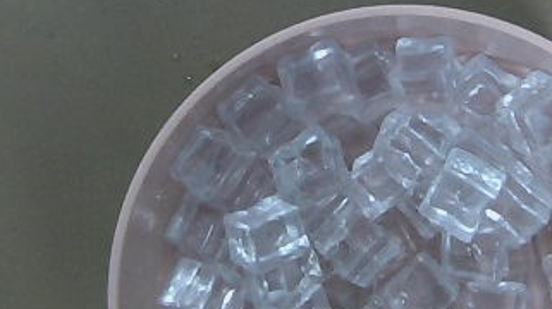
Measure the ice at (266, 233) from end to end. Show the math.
True span ≈ 2.9 cm
Opposite edges: (229, 249), (300, 219)
Span in pixels = √((300 − 229)² + (249 − 219)²) = 77 px
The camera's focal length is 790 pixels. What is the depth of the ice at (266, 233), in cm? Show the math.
Distance = focal length × true span / span in pixels = 790 × 2.9 / 77 = 29.8 cm
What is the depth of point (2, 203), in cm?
37.2
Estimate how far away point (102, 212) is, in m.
0.369
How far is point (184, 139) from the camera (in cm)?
28.1
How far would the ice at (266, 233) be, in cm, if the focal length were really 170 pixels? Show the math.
Distance = focal length × true span / span in pixels = 170 × 2.9 / 77 = 6.4 cm
